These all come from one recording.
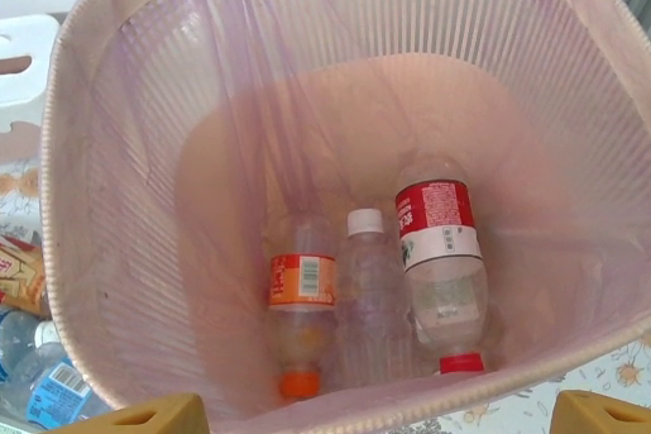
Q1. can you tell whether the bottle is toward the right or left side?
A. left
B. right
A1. B

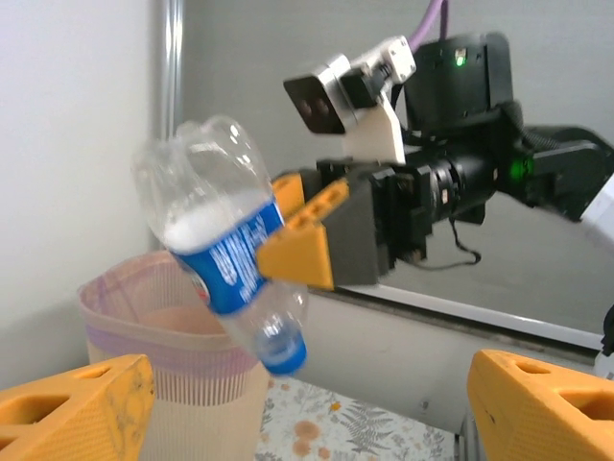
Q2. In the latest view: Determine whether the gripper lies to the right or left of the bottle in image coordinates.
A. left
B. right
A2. B

